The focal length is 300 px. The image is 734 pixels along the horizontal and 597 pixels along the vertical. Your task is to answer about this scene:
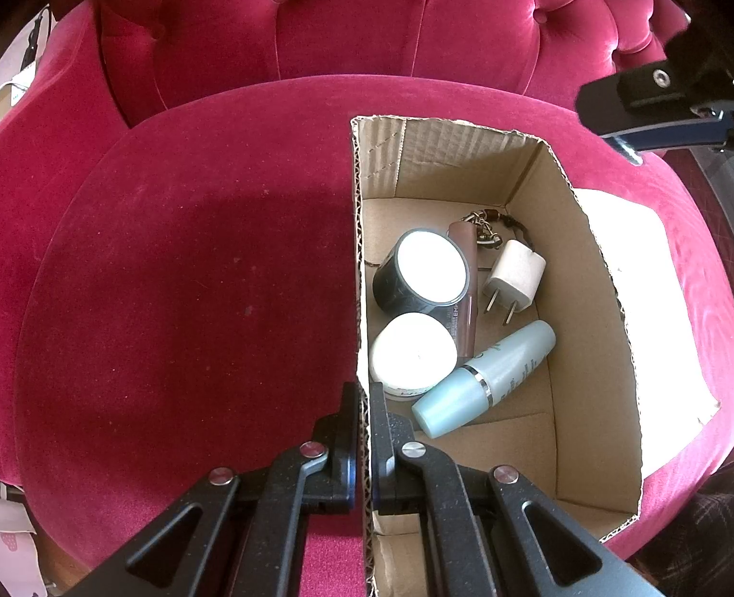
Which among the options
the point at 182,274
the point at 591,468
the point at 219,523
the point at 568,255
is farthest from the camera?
the point at 182,274

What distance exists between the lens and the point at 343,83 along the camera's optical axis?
276 mm

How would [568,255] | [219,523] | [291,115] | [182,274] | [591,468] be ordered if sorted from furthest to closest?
1. [291,115]
2. [182,274]
3. [568,255]
4. [591,468]
5. [219,523]

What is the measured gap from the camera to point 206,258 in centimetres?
17.2

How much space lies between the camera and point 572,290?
129mm

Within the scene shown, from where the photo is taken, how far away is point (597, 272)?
109 millimetres

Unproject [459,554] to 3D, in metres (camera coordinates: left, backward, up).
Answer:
(-0.018, -0.039, -0.048)

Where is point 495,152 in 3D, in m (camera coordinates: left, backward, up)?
(-0.076, -0.149, 0.087)

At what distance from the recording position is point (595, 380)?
0.107 m

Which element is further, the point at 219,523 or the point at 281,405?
the point at 281,405

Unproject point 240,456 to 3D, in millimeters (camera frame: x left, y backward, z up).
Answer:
(64, -125, -79)

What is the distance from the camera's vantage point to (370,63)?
29.8cm

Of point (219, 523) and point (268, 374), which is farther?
point (268, 374)

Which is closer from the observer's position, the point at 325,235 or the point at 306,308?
the point at 306,308

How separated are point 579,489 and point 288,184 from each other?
26.7 cm

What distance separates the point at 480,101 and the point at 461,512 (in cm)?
37.3

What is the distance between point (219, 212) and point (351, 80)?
232 millimetres

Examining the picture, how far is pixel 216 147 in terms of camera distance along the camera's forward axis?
0.224 meters

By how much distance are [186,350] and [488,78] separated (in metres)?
0.469

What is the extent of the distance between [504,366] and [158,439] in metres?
0.189

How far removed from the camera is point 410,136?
14.5cm

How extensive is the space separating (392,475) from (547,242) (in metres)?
0.152

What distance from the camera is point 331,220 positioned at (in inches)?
7.31
